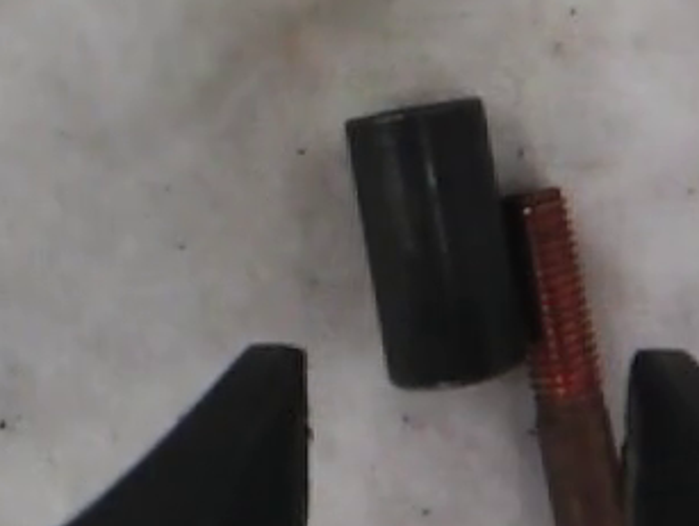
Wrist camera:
3D dist the black sleeve near (433, 244) to the copper bolt near (570, 426): 3.0 cm
estimated 3D distance, the surface at (228, 160) to the surface at (12, 401): 3.9 cm
camera-to-copper bolt near (570, 426) distance: 14.3 cm
the black sleeve near (433, 244) camera depth: 13.4 cm
distance camera to the surface at (226, 69): 14.4 cm
camera-to-surface at (228, 160) distance: 14.6 cm
